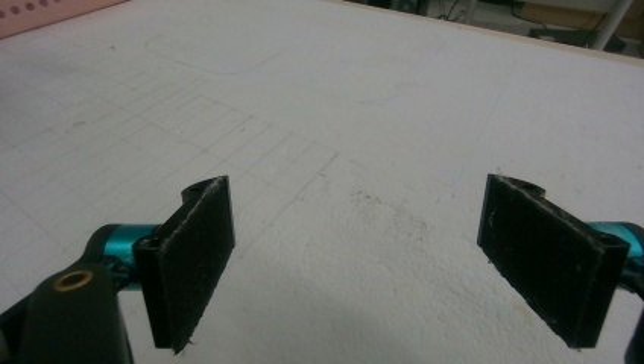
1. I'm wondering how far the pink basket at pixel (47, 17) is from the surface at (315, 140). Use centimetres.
It comes to 39.4 centimeters.
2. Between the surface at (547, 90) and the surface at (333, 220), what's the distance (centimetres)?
Roughly 23.0 centimeters.
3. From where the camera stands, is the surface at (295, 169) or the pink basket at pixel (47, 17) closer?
That's the surface at (295, 169).
